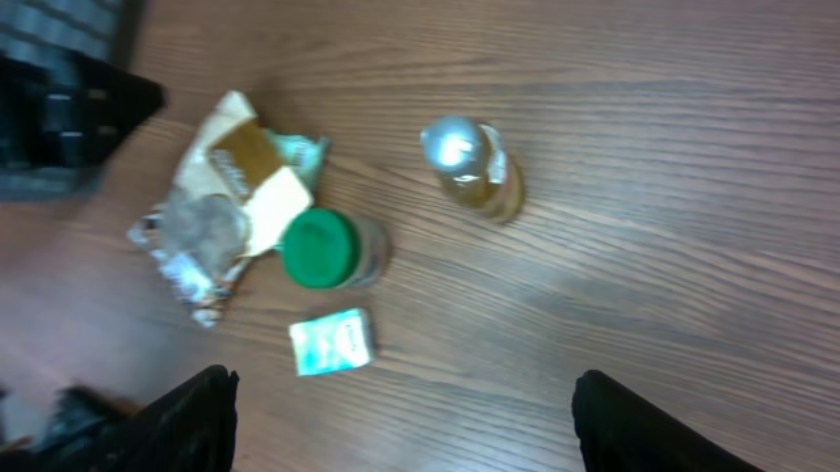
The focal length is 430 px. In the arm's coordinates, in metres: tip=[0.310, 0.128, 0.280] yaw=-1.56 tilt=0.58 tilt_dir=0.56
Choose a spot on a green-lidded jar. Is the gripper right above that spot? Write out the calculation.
Green-lidded jar: pixel (334, 241)
Going straight down, the gripper lands at: (526, 293)
Gap right in the image ~ -0.143 m
Gap up in the image ~ 0.043 m
Image right, in the arm's axes = (cos(yaw), sin(yaw)) = (cos(-1.56), sin(-1.56)) = (0.011, -1.000)
Image up, in the arm's axes = (-sin(yaw), cos(yaw)) = (1.000, 0.011)
Move = gap right * image right + gap up * image up = -0.143 * (0.011, -1.000) + 0.043 * (1.000, 0.011) = (0.041, 0.143) m
New position = tip + move = (0.310, 0.128) + (0.041, 0.143) = (0.351, 0.271) m
Distance to move = sqrt(0.041**2 + 0.143**2) = 0.149 m
Lined up (within 0.02 m)? 0.149 >= 0.02, so no
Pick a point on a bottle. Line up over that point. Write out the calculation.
Bottle: pixel (477, 171)
Going straight down, the gripper lands at: (526, 293)
Gap right in the image ~ -0.014 m
Gap up in the image ~ 0.078 m
Image right, in the arm's axes = (cos(yaw), sin(yaw)) = (cos(-1.56), sin(-1.56)) = (0.011, -1.000)
Image up, in the arm's axes = (-sin(yaw), cos(yaw)) = (1.000, 0.011)
Move = gap right * image right + gap up * image up = -0.014 * (0.011, -1.000) + 0.078 * (1.000, 0.011) = (0.078, 0.015) m
New position = tip + move = (0.310, 0.128) + (0.078, 0.015) = (0.388, 0.143) m
Distance to move = sqrt(0.078**2 + 0.015**2) = 0.079 m
Lined up before the move (within 0.02 m)? 0.079 >= 0.02, so no
